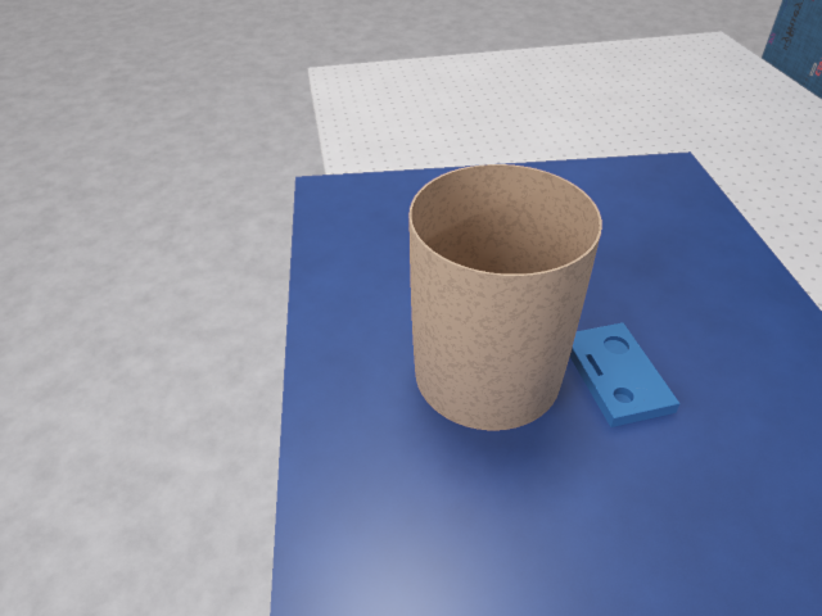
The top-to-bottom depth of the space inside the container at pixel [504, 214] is 13.0 centimeters.
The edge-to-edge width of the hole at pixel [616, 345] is 1.8 centimeters.
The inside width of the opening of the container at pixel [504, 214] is 10.7 centimeters.
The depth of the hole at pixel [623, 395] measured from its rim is 0.7 centimeters.
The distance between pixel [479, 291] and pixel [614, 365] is 16.1 centimeters.
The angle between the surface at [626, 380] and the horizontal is 0°.
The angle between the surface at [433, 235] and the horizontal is 90°.
